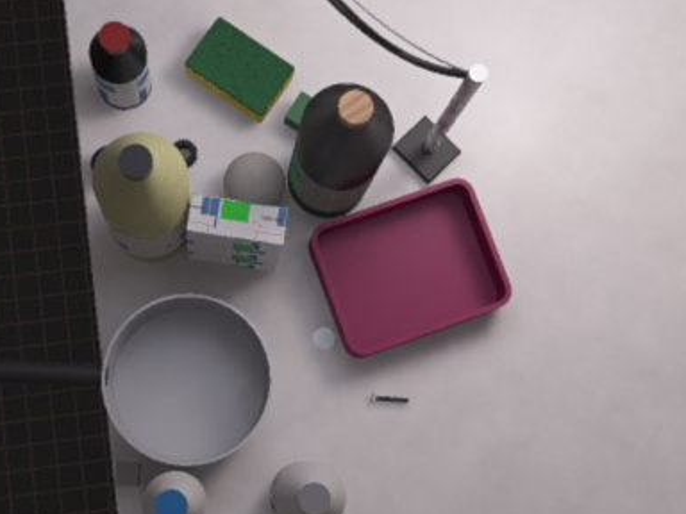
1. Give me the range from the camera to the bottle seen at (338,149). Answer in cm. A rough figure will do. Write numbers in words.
One hundred twenty-seven centimetres.
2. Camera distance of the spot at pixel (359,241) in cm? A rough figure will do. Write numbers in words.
One hundred fifty-two centimetres.
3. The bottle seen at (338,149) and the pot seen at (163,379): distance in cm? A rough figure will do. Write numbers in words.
Thirty-six centimetres.
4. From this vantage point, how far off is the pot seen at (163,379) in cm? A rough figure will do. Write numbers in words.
One hundred forty-eight centimetres.
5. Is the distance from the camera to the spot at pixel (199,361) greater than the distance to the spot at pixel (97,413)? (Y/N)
N.
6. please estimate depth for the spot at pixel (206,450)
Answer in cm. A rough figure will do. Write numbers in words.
One hundred forty-seven centimetres.
